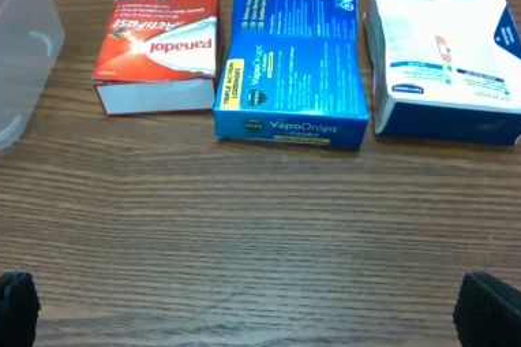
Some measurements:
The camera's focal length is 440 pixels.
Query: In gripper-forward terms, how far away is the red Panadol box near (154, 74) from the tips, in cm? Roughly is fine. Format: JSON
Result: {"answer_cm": 17}
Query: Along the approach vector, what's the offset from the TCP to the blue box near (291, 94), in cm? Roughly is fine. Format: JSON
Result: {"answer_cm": 15}
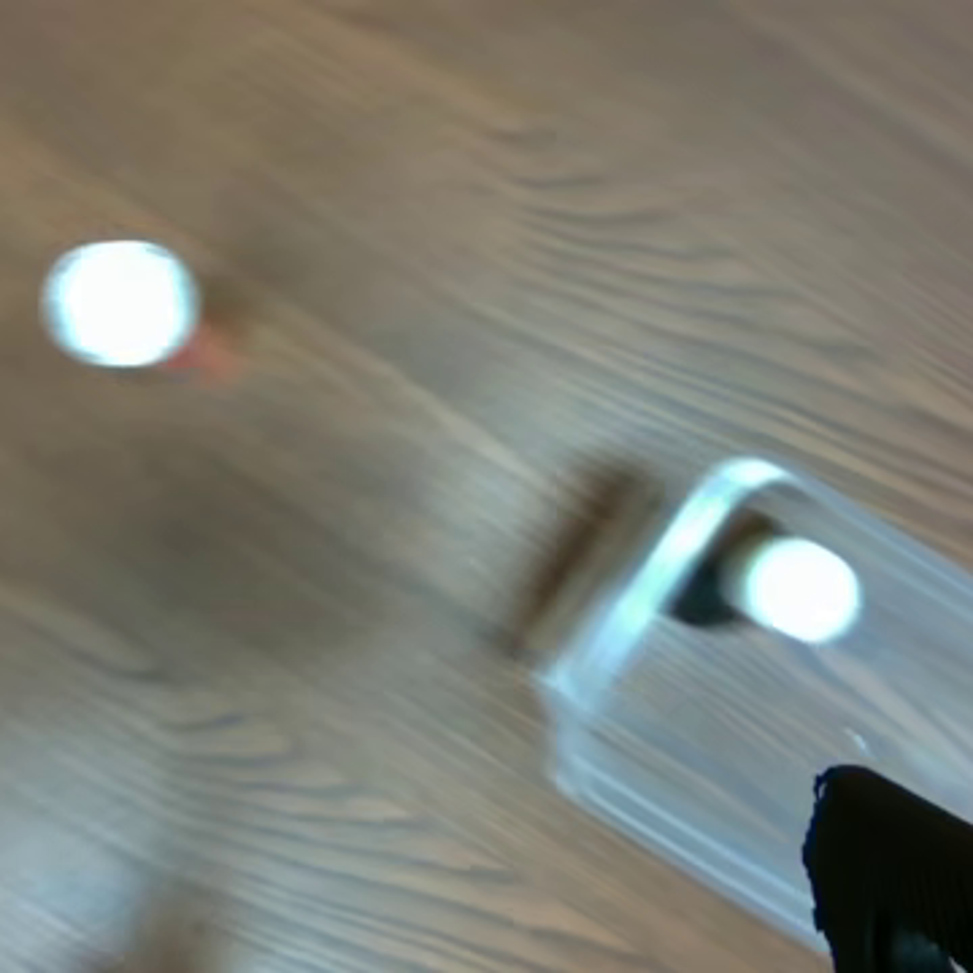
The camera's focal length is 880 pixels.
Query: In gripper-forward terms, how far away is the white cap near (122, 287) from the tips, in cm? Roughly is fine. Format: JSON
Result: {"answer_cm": 16}
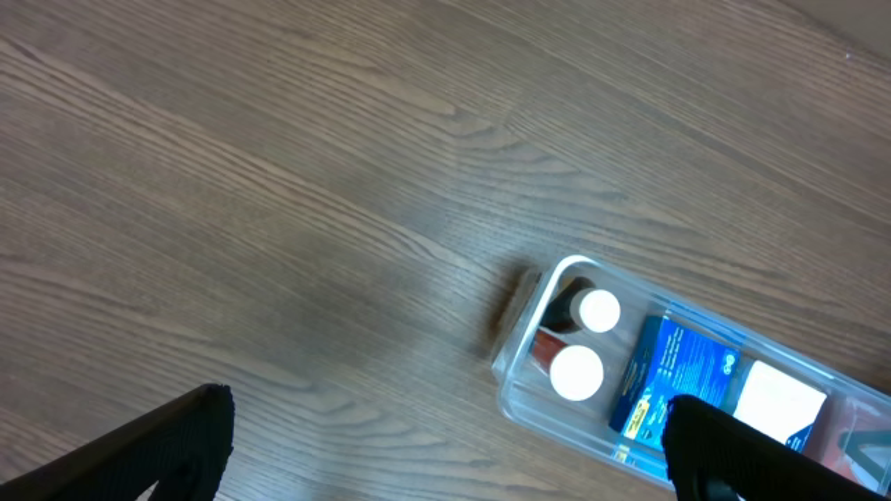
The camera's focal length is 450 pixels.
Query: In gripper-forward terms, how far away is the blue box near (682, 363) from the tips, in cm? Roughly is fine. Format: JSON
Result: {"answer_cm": 25}
